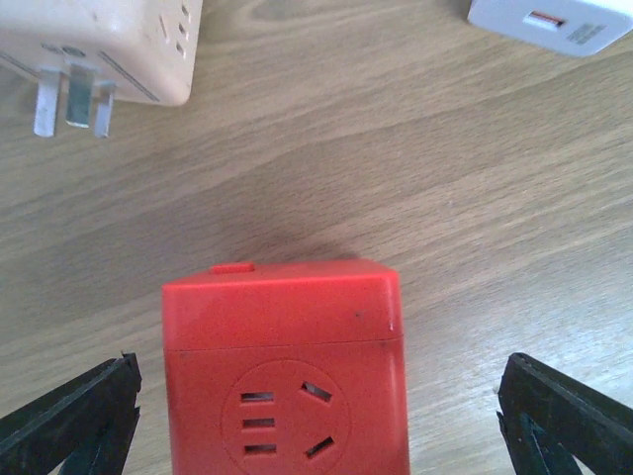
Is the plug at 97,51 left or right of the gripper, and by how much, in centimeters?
left: 5.8 cm
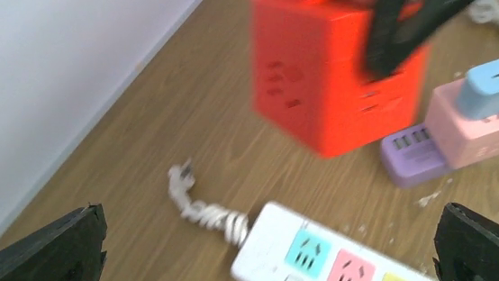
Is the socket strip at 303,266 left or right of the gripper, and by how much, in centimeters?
right: 3.5 cm
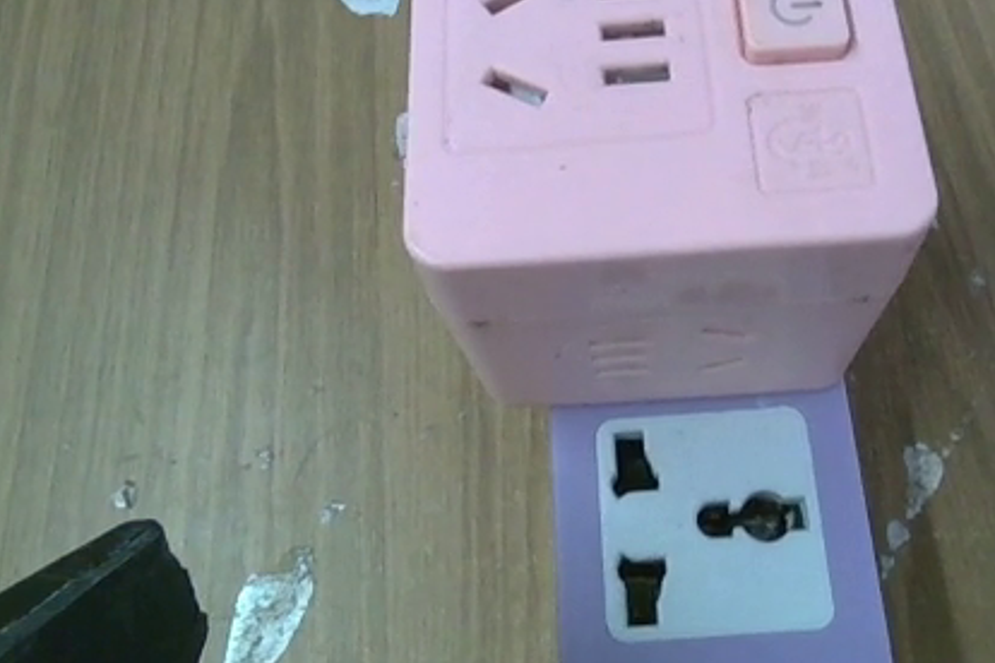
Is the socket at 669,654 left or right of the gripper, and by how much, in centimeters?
right: 1.0 cm
